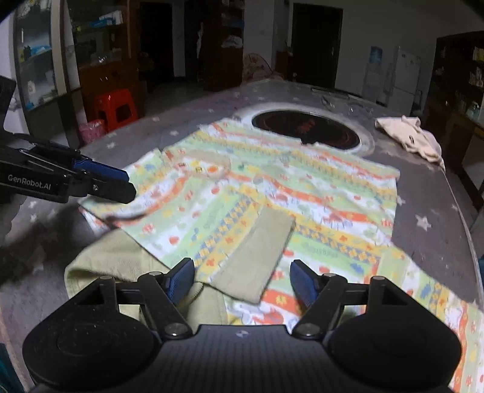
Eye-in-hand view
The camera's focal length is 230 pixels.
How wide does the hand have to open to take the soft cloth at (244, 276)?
34 mm
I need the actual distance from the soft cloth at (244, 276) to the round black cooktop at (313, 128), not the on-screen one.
396 mm
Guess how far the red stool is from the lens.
1606 mm
